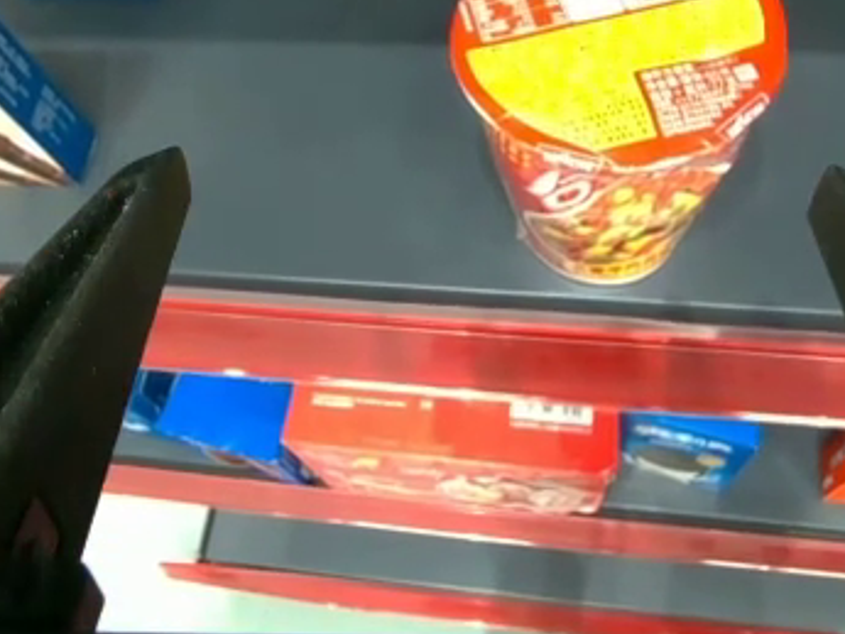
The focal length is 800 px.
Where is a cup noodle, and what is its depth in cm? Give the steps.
Pixel: (618, 23)
Endpoints: (493, 145), (785, 24)
Span in pixels = √((785 - 493)² + (145 - 24)²) = 316 px
Real span ≈ 8.9 cm
Distance from the camera = focal length × real span / span in pixels = 800 × 8.9 / 316 = 22.5 cm
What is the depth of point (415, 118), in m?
0.358
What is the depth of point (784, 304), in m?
0.295
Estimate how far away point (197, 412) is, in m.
0.674
